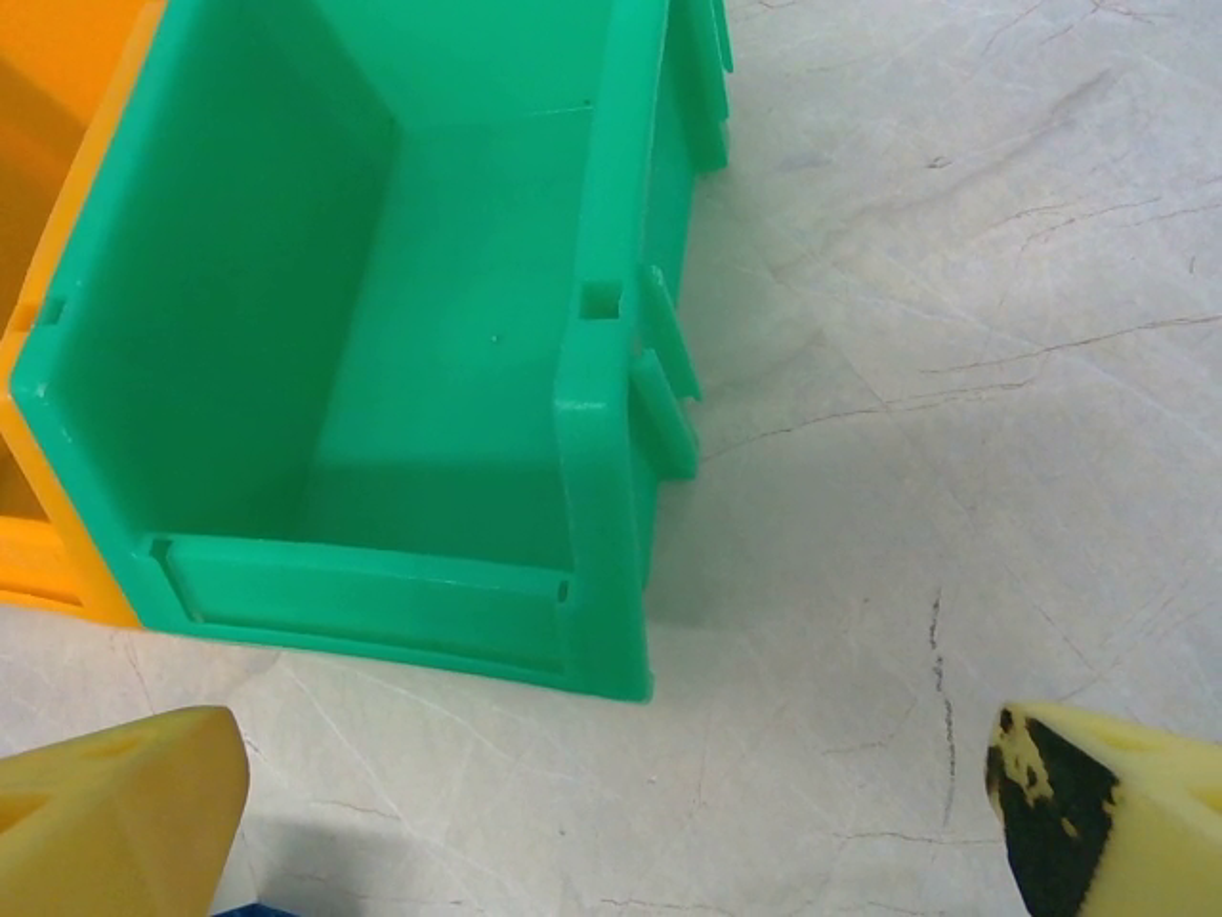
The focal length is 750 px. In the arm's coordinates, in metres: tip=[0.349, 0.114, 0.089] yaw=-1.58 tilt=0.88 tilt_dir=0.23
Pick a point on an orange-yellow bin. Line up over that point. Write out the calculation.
Orange-yellow bin: at (69, 52)
Spot straight below the gripper: (709, 752)
Offset right in the image: about -0.178 m
Offset up in the image: about 0.201 m
Image right, in the arm's axes = (cos(yaw), sin(yaw)) = (cos(-1.58), sin(-1.58)) = (-0.009, -1.000)
Image up, in the arm's axes = (-sin(yaw), cos(yaw)) = (1.000, -0.009)
Move = offset right * image right + offset up * image up = -0.178 * (-0.009, -1.000) + 0.201 * (1.000, -0.009) = (0.203, 0.176) m
Goal = tip + move = (0.349, 0.114) + (0.203, 0.176) = (0.552, 0.290) m
Distance to move = sqrt(0.203^2 + 0.176^2) = 0.269 m
Lined up already (within 0.02 m)? 0.269 >= 0.02, so no
